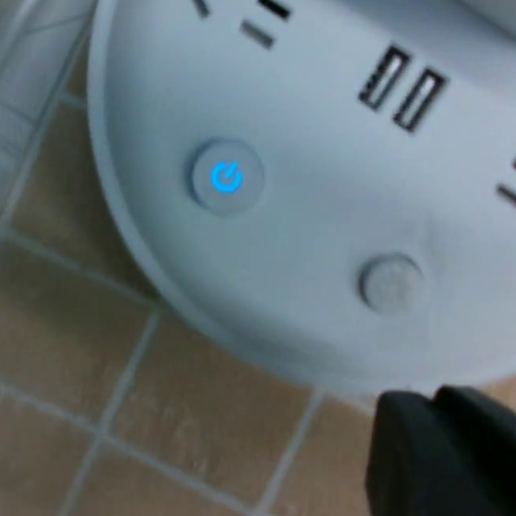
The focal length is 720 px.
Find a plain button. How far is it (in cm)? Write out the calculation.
Position in the image: (390, 281)
Edge pixels: (361, 292), (424, 276)
Size in the image = √((424 − 361)² + (292 − 276)²) = 65 px
Physical size ≈ 1.3 cm
Depth = focal length × physical size ÷ size in the image = 720 × 1.3 ÷ 65 = 14.4 cm
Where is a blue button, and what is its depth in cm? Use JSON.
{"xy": [225, 177], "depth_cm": 15.2}
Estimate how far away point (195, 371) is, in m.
0.189
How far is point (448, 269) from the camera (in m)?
0.152
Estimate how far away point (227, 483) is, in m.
0.192
